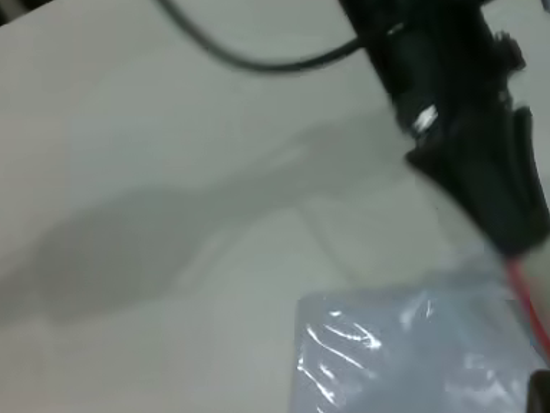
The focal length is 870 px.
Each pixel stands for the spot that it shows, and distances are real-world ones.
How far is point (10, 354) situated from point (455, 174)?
1.356ft

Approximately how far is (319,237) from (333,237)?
1.1cm

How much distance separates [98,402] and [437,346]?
24.4cm

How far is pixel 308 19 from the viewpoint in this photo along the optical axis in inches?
30.76

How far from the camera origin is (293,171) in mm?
693

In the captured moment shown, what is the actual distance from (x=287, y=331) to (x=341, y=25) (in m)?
0.292

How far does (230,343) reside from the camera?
0.631 meters

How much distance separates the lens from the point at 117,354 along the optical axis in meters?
0.654

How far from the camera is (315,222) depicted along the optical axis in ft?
2.171

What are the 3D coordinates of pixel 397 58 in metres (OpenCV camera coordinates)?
(0.058, -0.071, 0.414)

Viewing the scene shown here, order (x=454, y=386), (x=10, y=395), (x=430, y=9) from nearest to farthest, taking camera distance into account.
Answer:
(x=430, y=9) → (x=454, y=386) → (x=10, y=395)

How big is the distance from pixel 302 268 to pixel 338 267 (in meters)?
0.027

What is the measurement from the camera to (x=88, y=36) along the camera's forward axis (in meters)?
0.851

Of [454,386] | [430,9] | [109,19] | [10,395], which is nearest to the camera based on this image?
[430,9]

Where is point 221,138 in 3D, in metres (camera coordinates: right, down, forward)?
(-0.044, -0.057, 0.733)

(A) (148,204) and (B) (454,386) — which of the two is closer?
(B) (454,386)

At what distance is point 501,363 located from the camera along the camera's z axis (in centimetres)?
56.4

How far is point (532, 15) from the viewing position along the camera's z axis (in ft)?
2.321

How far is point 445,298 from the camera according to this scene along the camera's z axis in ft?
1.962

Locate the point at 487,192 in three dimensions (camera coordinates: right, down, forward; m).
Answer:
(0.099, -0.006, 0.402)

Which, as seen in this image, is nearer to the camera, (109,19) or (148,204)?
(148,204)

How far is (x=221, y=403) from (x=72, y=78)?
0.367 metres

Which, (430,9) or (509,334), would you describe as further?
(509,334)
